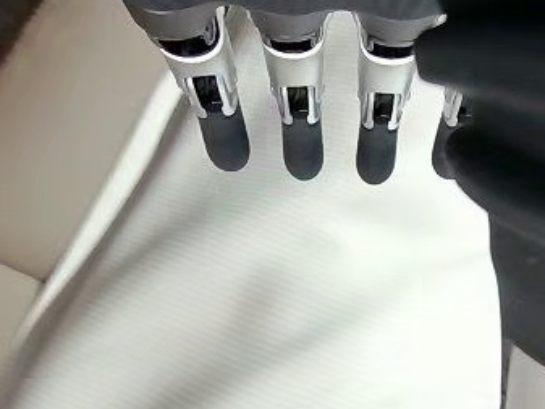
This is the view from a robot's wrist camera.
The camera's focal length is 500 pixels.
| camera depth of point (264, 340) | 266 millimeters |
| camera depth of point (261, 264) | 281 millimeters |
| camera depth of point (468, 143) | 62 millimeters |
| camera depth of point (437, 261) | 291 millimeters |
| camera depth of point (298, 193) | 291 millimeters |
